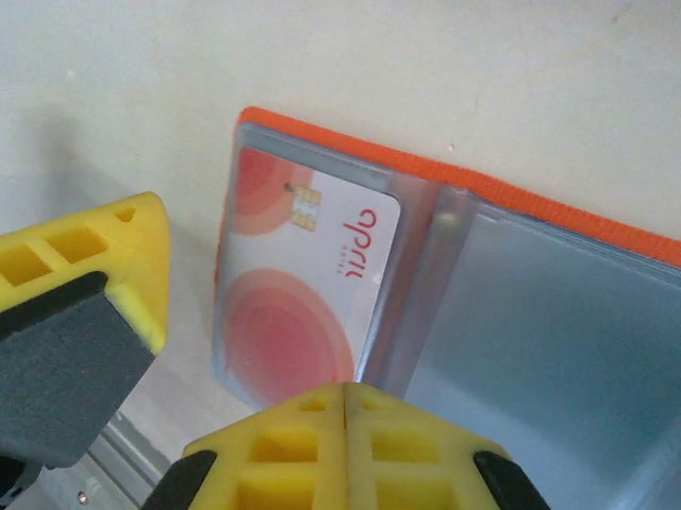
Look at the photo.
* **viewer distance to the card holder near [552, 320] (inches):** 3.8
* **the card holder near [552, 320] distance from the credit card near [309, 287] (inches):** 2.7
* **sensor-to-credit card near [309, 287] distance (inches):** 5.1
* **depth reading for pixel [200, 179] (inches):** 5.9
